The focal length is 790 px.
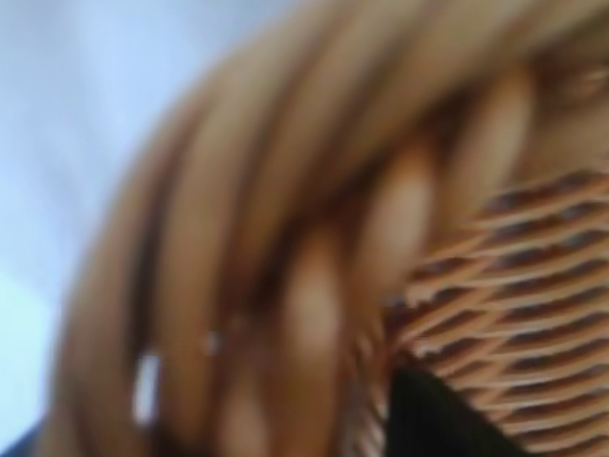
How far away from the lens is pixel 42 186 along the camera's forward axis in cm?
13.3

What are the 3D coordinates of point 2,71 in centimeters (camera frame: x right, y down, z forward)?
(-4.8, -2.5, 12.5)

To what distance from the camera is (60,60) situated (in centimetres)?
12.7

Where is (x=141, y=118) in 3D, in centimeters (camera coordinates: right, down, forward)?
(-2.7, -1.9, 13.4)

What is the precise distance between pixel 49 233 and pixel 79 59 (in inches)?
1.22

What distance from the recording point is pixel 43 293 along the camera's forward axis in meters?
0.14

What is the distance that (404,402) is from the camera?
4.30 inches

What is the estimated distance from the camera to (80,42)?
0.13 meters

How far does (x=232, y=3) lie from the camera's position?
130 mm

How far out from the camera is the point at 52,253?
0.457 feet

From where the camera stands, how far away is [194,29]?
130mm

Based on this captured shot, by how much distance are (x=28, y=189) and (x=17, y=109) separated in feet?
0.04

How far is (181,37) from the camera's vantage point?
0.426 ft

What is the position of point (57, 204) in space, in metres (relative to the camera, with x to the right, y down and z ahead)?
(-0.042, -0.004, 0.135)
